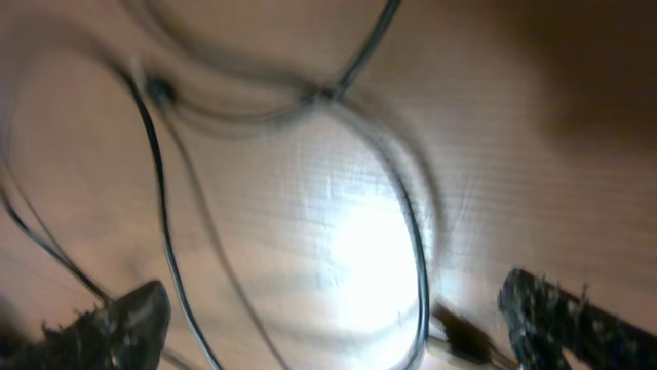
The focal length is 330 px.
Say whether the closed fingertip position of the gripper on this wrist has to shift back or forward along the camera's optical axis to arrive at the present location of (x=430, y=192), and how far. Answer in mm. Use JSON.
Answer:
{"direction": "forward", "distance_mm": 61}

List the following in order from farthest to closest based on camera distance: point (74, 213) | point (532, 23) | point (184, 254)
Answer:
point (74, 213) → point (184, 254) → point (532, 23)

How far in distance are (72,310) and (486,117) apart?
0.390 m

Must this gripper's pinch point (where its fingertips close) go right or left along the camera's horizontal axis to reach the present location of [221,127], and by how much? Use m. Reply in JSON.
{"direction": "left", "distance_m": 0.058}

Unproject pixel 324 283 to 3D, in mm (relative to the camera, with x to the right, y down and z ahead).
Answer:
(0, 59, 196)

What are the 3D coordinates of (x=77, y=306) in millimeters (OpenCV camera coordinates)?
(-235, 117, 313)

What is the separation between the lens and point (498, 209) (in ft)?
0.484

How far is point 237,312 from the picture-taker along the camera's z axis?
0.763 feet

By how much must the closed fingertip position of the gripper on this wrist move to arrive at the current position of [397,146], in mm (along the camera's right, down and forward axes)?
(34, -52, 59)

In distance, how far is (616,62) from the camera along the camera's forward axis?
117mm

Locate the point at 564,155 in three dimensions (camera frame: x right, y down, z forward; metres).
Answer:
(0.095, -0.011, 0.132)

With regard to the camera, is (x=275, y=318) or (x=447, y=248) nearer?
(x=447, y=248)

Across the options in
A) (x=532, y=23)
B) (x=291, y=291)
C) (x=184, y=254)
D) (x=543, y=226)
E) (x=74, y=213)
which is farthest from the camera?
(x=74, y=213)

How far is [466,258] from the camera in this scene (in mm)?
160

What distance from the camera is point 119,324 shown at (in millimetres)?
74

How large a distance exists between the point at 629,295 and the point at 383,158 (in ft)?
0.390

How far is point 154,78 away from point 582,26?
0.669 ft

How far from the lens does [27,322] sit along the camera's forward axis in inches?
14.33

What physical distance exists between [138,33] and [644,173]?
9.70 inches

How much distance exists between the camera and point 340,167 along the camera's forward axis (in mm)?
168

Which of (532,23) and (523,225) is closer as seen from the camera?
(532,23)

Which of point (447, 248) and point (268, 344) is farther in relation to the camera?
point (268, 344)

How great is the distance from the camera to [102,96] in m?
0.211

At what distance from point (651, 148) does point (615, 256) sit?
0.151 feet

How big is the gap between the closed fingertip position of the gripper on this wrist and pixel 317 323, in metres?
0.126

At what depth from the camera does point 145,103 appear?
0.200m

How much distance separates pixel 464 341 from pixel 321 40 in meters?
0.169
